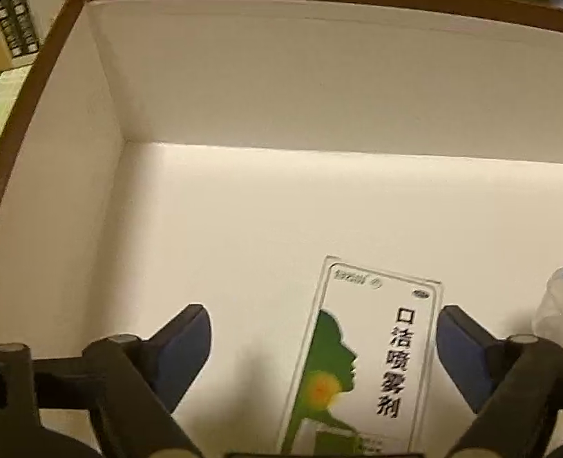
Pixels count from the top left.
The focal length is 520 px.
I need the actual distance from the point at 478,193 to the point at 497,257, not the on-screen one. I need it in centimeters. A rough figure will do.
4 cm.
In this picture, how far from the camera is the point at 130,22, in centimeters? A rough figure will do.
22 cm.
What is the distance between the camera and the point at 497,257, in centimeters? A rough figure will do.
27 cm.
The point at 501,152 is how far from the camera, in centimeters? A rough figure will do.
29 cm.
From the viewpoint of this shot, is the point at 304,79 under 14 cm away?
No.
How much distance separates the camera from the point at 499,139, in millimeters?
283 mm.
